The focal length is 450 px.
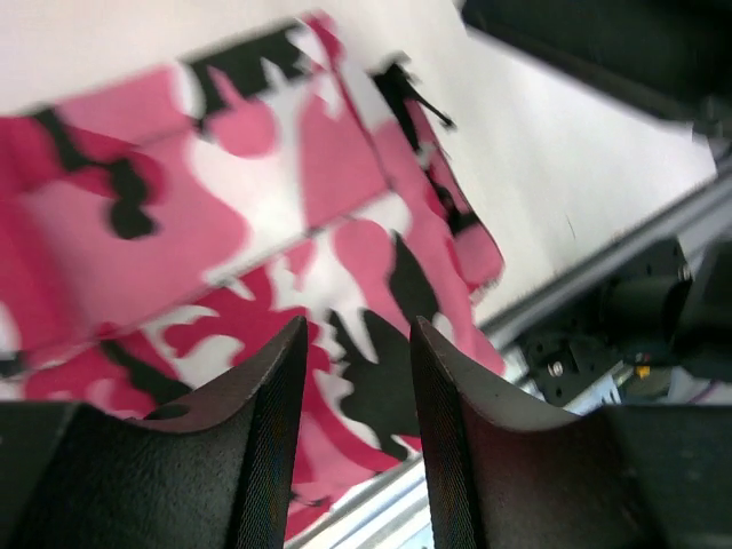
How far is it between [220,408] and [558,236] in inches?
13.93

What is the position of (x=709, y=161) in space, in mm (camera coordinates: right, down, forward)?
(350, -118, 454)

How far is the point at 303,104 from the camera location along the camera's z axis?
0.236 m

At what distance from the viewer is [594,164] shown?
1.291 ft

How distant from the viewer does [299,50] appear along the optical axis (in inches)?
9.12

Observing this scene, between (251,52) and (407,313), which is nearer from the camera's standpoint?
(251,52)

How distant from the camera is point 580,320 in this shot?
369 millimetres

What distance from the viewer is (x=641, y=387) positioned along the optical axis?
0.398m

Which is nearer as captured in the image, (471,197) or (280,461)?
(280,461)

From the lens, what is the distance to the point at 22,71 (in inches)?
9.48

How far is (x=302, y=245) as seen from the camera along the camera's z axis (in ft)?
0.797

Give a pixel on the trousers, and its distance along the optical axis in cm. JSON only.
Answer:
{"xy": [230, 229], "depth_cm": 22.9}

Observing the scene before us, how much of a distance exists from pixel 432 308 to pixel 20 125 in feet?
0.696

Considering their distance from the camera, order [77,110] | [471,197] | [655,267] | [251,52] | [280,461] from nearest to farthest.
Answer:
[280,461], [77,110], [251,52], [471,197], [655,267]

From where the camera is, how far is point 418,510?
0.314 meters

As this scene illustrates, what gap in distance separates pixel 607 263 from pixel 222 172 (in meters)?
0.329

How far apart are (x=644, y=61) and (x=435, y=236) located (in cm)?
14.3

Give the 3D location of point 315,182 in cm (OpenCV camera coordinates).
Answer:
(-2.8, -5.1, 24.2)
